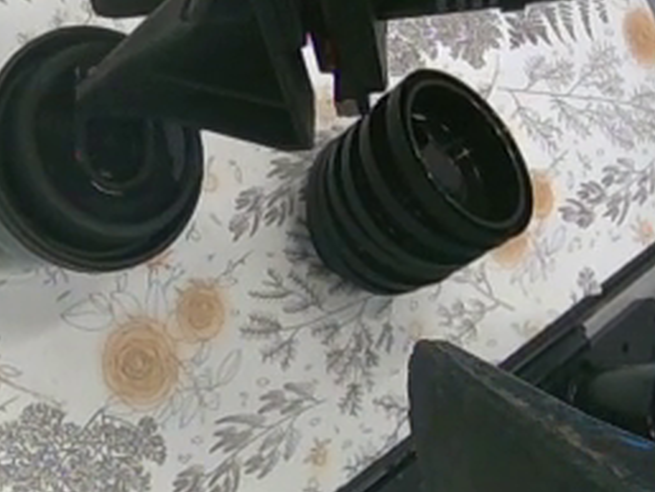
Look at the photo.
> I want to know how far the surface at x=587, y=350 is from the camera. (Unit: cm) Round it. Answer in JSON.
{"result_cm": 64}
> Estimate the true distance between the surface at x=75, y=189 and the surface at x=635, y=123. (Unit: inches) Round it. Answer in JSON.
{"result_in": 19}
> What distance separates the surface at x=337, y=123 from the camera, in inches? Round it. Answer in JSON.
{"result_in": 22}
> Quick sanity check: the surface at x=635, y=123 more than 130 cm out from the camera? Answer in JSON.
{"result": false}
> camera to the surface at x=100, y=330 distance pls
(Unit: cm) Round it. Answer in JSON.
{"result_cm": 44}
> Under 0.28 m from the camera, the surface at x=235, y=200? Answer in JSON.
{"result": false}
